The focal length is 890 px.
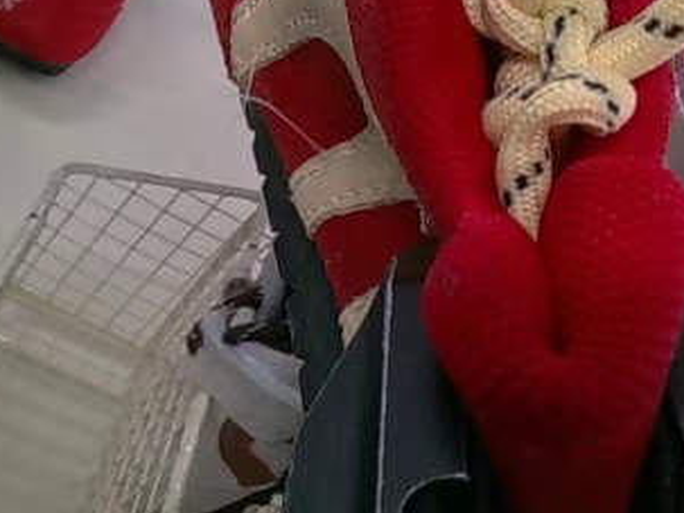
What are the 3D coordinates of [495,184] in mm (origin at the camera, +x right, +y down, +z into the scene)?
(12, -6, 70)

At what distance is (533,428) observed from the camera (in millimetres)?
60

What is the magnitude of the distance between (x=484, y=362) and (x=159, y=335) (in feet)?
1.204

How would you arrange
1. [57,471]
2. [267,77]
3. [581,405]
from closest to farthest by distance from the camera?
[581,405] < [267,77] < [57,471]

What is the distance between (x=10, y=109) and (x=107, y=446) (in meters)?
0.185

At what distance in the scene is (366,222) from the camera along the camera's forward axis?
9.8 cm

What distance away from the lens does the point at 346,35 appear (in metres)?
0.102

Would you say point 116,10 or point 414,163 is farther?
point 116,10

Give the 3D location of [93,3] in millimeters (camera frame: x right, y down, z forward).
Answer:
(-131, -135, 486)

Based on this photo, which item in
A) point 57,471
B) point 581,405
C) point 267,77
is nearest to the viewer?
point 581,405

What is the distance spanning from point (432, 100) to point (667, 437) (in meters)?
0.033

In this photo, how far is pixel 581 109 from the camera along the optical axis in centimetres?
6.6

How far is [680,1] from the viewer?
6.4 centimetres

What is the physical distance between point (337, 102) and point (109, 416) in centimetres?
32.7

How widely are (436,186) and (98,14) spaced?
0.457 metres

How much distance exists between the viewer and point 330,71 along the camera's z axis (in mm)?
107

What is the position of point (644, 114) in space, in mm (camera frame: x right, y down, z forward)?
(24, -11, 68)

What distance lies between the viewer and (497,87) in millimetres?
74

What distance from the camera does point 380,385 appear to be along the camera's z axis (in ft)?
0.224

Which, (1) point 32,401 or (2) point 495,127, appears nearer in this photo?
(2) point 495,127

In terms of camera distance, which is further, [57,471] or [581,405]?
[57,471]

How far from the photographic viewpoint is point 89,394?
404 millimetres
